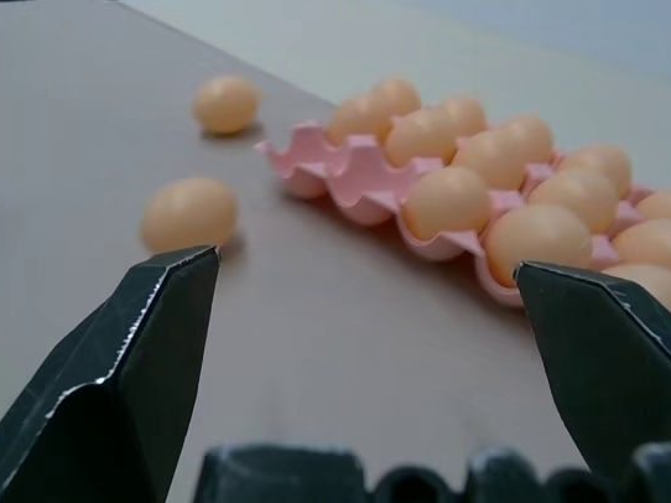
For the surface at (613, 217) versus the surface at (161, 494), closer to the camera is the surface at (161, 494).
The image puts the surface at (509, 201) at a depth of 23.7 cm.
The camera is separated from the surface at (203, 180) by 23.8 cm.
